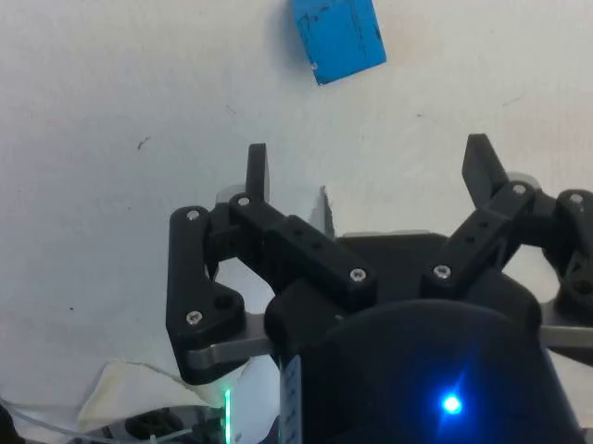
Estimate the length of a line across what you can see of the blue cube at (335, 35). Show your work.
Actual span: about 5.0 cm
Edges: (302, 44), (378, 25)
Span in pixels = sqrt((378 - 302)^2 + (44 - 25)^2) = 78 px
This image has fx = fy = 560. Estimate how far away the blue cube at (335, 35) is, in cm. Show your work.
Distance from the camera = focal length * actual span / span in pixels = 560 * 5.0 / 78 = 35.9 cm
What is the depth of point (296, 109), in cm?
44.9
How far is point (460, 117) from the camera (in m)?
0.462
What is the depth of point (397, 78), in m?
0.438
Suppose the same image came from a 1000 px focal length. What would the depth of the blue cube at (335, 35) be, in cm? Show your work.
Distance from the camera = focal length * actual span / span in pixels = 1000 * 5.0 / 78 = 64.1 cm
